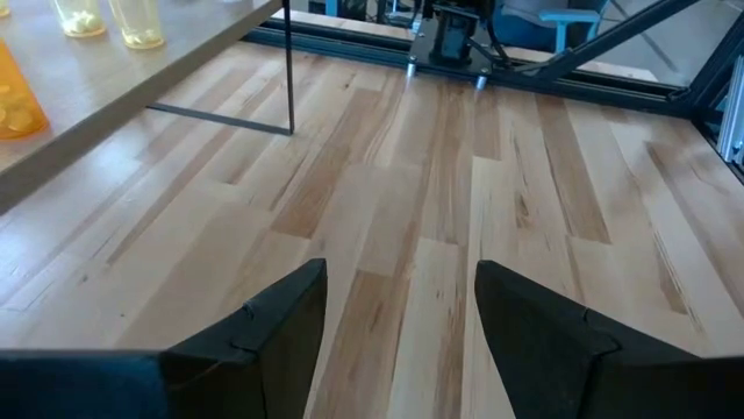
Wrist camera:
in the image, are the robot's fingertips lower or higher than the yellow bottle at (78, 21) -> The robot's fingertips are lower in the image.
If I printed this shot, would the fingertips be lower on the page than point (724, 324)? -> No.
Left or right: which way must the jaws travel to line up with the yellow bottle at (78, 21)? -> Left.
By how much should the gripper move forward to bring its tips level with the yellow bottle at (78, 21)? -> Estimated 0.155 meters.
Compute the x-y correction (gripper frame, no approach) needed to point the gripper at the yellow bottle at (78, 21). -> It's 0.190 meters to the left and 0.087 meters up.
